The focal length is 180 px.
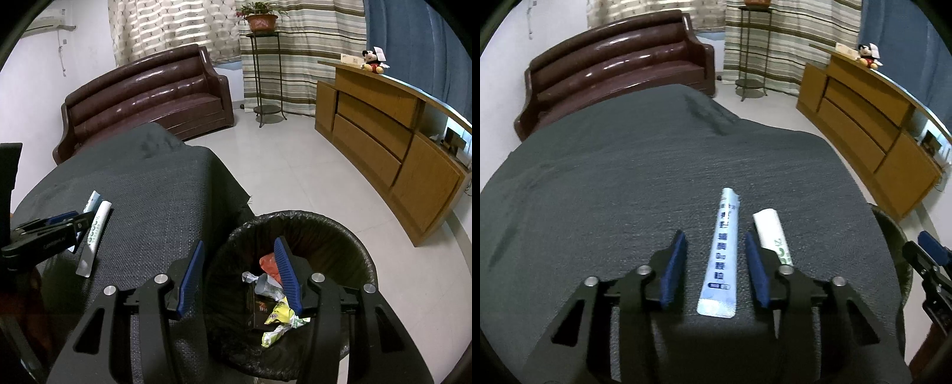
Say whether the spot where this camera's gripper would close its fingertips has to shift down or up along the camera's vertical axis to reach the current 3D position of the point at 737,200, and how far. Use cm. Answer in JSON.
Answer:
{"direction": "up", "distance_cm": 2.8}

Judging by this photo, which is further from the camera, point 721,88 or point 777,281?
point 721,88

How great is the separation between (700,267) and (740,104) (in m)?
1.619

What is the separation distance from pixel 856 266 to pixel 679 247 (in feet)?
0.458

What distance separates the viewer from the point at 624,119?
27.1cm

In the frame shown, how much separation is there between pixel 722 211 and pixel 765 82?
200.3cm

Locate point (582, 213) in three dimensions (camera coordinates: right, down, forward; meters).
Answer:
(-0.125, 0.022, 0.135)

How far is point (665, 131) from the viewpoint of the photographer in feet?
0.815

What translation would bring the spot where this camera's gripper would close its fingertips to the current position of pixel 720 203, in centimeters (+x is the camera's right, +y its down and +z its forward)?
(0.3, -2.4, 1.1)

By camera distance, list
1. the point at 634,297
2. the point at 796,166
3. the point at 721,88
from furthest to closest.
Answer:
the point at 721,88 > the point at 796,166 > the point at 634,297

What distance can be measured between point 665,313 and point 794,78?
82.77 inches

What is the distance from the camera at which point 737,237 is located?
123mm

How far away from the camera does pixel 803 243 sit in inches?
4.81

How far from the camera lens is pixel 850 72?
69.9cm

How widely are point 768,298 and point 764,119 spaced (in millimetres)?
1464

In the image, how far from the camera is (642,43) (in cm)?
126.3

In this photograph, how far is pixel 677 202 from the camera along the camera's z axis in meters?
0.145

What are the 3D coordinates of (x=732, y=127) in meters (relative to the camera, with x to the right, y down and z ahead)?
(0.027, -0.103, 0.283)

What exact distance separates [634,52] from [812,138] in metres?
1.966

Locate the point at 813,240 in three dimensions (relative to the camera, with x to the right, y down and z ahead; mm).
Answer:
(75, 38, 123)

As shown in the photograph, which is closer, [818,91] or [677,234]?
[677,234]

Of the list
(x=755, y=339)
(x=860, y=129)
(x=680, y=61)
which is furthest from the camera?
(x=680, y=61)

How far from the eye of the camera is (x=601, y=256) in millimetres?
113

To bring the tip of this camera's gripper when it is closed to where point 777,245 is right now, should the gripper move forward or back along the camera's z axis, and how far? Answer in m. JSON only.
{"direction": "back", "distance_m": 0.021}

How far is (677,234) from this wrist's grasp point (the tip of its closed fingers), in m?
0.031

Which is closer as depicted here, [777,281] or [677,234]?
[777,281]

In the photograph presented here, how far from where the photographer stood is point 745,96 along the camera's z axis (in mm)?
1584
